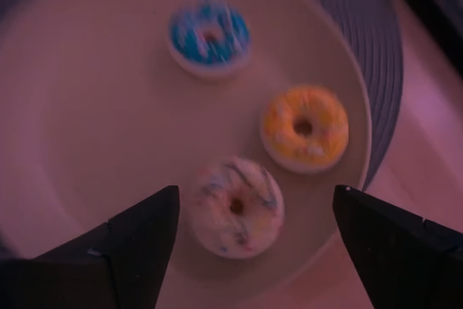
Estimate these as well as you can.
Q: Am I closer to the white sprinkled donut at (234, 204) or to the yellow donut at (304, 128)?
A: white sprinkled donut
